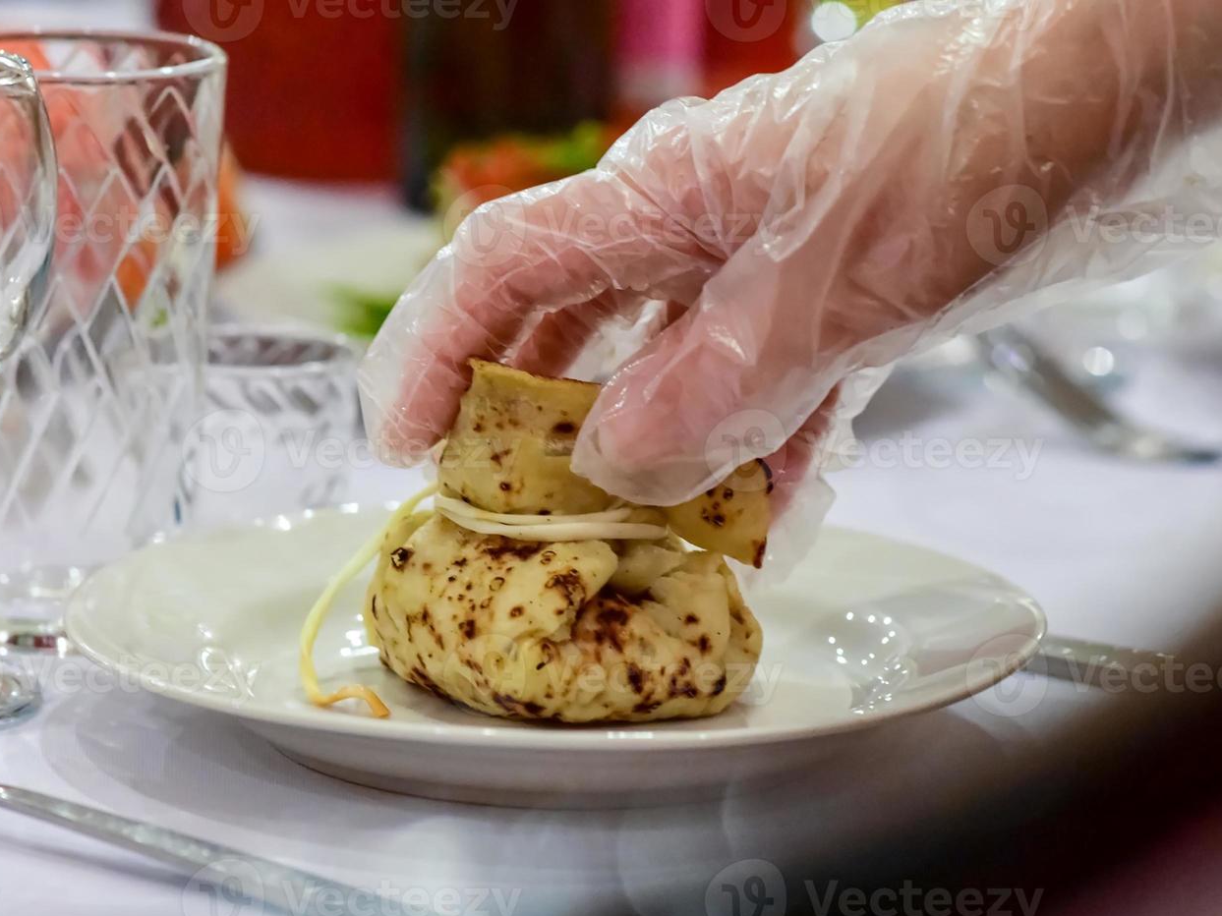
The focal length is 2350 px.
### What distance separates the metal fork at (1080, 402) from the camera? Use a full sentence.
Seen from the camera, the metal fork at (1080, 402) lies at a depth of 27.8 inches.

### What distance separates the crystal drinking glass at (94, 335) from the camera? Use a full sentence.
Seen from the camera, the crystal drinking glass at (94, 335) lies at a depth of 20.7 inches.

### What distance separates the spot at pixel (508, 590) from the camera? Use a full sentence.
Seen from the camera, the spot at pixel (508, 590) lies at a depth of 17.2 inches.

### What distance separates the spot at pixel (38, 361) from the camera? Use a full sentence.
Seen from the camera, the spot at pixel (38, 361) lies at a depth of 20.6 inches.

### What distance separates the spot at pixel (227, 414) from the camera? Use a full sentence.
Seen from the camera, the spot at pixel (227, 414) lies at a depth of 23.4 inches.

### What distance separates the spot at pixel (611, 627) from the camera? Use a full sentence.
Seen from the camera, the spot at pixel (611, 627) lies at a depth of 17.4 inches.

### Please estimate how far the metal fork at (1080, 402) lies from the crystal drinking glass at (94, 335). Use a full sentence.
Going straight from the metal fork at (1080, 402) to the crystal drinking glass at (94, 335) covers 12.5 inches.

### The spot at pixel (227, 414) is how far from the spot at pixel (508, 590)? Use a full sentence.
Measured in 3D, the distance from the spot at pixel (508, 590) to the spot at pixel (227, 414) is 7.0 inches.

